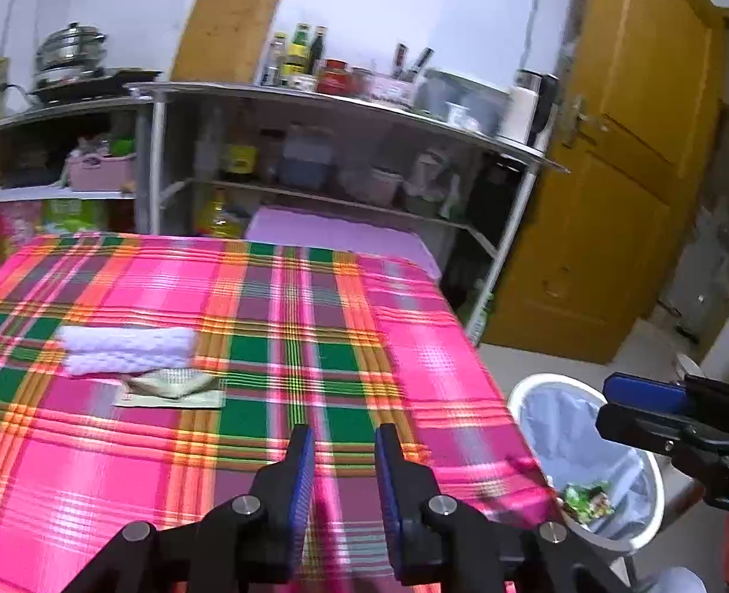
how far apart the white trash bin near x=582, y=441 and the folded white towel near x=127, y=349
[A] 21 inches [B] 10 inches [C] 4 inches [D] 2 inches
A

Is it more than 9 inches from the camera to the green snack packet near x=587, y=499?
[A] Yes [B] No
A

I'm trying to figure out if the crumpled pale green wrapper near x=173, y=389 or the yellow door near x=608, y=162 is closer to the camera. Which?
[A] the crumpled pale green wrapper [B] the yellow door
A

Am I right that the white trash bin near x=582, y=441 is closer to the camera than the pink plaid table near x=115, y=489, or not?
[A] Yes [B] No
B

